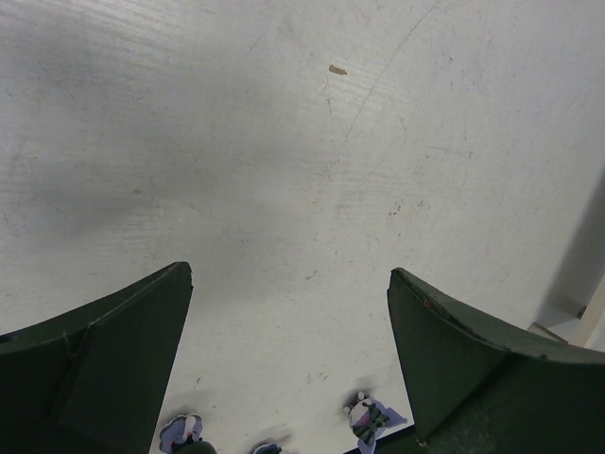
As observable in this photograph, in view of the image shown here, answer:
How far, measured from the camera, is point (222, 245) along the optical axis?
212mm

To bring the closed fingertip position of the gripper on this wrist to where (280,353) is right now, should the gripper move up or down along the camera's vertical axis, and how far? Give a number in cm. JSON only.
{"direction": "down", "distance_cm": 7.2}

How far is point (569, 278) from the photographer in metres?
0.507

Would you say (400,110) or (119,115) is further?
(400,110)

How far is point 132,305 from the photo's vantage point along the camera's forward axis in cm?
9.9

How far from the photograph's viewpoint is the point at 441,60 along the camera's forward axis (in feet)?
0.788

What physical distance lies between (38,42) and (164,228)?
0.302 feet

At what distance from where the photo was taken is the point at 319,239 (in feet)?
0.811

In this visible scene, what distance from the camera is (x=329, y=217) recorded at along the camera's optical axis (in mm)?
245

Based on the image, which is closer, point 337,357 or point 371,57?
point 371,57

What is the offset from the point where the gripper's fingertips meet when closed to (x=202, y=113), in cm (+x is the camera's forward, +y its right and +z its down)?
(2.9, -4.2, -7.3)

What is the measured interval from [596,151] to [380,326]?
31.3cm

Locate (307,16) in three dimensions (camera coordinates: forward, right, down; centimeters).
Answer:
(18.5, 0.4, -10.8)

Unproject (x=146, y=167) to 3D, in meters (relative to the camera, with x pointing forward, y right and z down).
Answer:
(0.175, -0.073, -0.030)

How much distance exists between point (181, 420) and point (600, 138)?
1.574 ft

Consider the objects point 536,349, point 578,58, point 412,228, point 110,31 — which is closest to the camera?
point 536,349

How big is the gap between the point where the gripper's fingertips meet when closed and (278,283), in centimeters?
9.7

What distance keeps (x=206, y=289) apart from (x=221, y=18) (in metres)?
0.142

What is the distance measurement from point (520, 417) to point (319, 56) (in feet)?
0.610

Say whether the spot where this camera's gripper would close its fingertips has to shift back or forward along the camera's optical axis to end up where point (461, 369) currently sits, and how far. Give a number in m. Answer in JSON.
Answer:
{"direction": "back", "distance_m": 0.068}

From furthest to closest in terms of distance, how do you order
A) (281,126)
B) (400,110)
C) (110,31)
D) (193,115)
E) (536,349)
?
(400,110), (281,126), (193,115), (110,31), (536,349)

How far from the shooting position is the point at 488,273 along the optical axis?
1.259ft

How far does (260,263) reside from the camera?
9.09 inches

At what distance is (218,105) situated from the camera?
18.1cm

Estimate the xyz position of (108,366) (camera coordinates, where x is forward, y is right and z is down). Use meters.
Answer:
(0.087, -0.045, 0.032)

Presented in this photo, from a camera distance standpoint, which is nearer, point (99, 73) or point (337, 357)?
point (99, 73)
